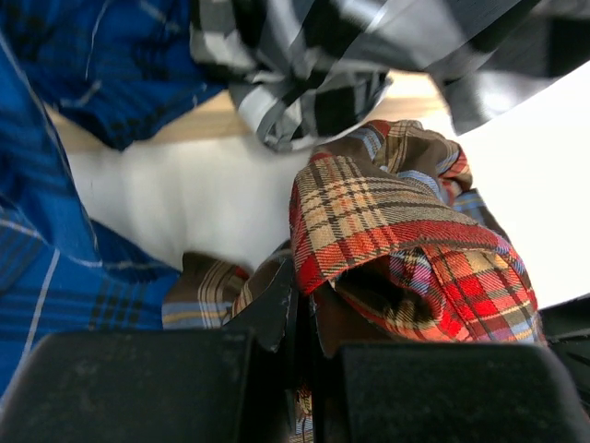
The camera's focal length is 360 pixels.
distance camera to the point at column 437, row 343: 0.03 m.
the point at column 504, row 297 depth from viewpoint: 0.13 m.
distance from camera to the point at column 29, row 263: 0.26 m.
Distance (the point at column 29, row 263, the point at column 285, row 204): 0.21 m.
direct distance the point at column 504, row 297–the point at column 69, row 249: 0.17 m.
depth reading for the point at column 69, row 249: 0.15 m.
